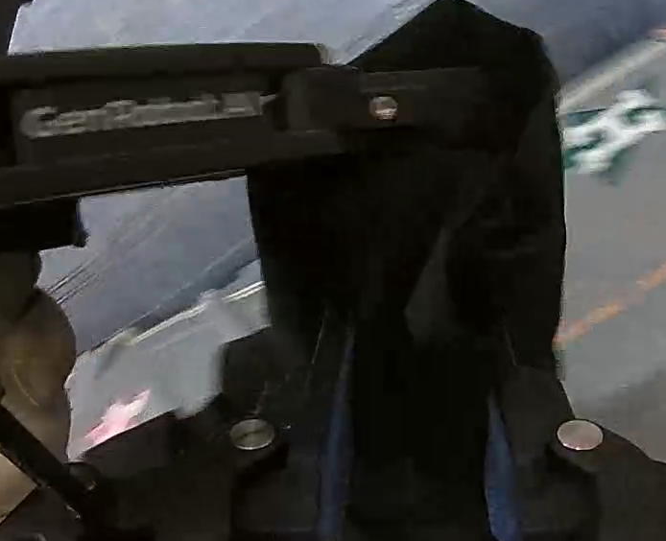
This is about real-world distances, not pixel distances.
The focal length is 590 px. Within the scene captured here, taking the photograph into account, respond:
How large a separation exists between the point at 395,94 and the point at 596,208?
0.227 meters

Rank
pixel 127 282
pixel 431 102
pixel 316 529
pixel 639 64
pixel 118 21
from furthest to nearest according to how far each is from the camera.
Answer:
pixel 127 282, pixel 118 21, pixel 639 64, pixel 431 102, pixel 316 529

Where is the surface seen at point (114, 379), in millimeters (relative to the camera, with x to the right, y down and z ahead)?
(-215, 113, 551)

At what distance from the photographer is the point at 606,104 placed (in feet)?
1.149

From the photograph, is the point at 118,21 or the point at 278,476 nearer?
the point at 278,476

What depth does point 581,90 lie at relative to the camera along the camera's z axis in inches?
15.60

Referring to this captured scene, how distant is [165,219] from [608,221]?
41.3cm

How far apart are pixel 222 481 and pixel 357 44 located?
0.436 m

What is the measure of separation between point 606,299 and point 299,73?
0.210 m

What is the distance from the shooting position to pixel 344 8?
44.8 centimetres

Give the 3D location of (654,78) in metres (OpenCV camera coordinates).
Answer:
(0.212, -0.122, 0.333)

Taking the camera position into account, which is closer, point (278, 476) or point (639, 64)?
point (278, 476)

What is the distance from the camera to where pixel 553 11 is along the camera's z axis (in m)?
0.420

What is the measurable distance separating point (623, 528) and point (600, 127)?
330 millimetres

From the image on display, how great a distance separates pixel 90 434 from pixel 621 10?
1.957ft

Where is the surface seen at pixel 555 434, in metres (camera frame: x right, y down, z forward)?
(0.032, 0.025, 0.081)

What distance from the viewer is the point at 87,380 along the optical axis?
58.8 cm

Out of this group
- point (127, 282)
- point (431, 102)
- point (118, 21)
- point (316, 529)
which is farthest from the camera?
point (127, 282)

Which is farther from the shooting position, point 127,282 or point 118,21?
point 127,282

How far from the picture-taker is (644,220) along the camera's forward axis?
10.34 inches

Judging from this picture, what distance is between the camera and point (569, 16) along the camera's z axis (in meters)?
0.420

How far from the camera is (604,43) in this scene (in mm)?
430

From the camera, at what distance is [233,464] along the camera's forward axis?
80 millimetres
